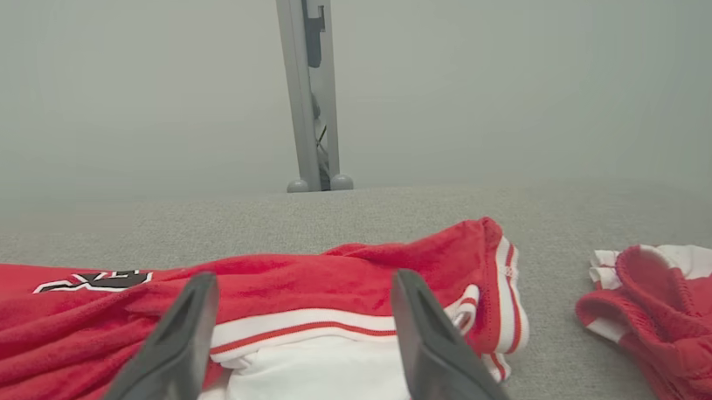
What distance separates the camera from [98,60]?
0.64 meters

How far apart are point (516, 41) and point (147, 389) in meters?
0.70

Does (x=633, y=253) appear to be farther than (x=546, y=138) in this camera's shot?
No

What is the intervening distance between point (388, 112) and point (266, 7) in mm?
238

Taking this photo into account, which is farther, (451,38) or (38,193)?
(38,193)

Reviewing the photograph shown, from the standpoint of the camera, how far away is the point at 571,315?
0.908ft

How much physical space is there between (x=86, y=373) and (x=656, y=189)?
0.50 m

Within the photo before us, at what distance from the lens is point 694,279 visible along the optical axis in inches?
10.39

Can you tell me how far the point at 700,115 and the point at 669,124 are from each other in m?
0.04

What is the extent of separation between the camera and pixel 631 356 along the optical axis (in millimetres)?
249

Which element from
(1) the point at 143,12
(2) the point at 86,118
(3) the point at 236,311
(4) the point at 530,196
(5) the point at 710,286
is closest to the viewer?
(3) the point at 236,311

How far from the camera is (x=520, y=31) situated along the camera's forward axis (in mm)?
661

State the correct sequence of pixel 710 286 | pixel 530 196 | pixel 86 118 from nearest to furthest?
pixel 710 286 < pixel 530 196 < pixel 86 118

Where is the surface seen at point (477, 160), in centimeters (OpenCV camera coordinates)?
(19.8, -6.3, 75.9)

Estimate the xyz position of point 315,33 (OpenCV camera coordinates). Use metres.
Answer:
(-0.062, -0.242, 0.658)

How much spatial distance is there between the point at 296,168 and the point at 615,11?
0.51 m

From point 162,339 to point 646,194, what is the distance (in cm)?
47.2

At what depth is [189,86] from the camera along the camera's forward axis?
669mm

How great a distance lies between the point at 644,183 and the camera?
0.46 metres

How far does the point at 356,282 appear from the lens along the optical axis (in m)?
0.24

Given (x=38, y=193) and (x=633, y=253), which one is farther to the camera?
(x=38, y=193)

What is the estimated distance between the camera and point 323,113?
28.18 inches

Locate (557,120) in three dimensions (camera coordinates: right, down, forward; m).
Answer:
(0.310, -0.120, 0.728)
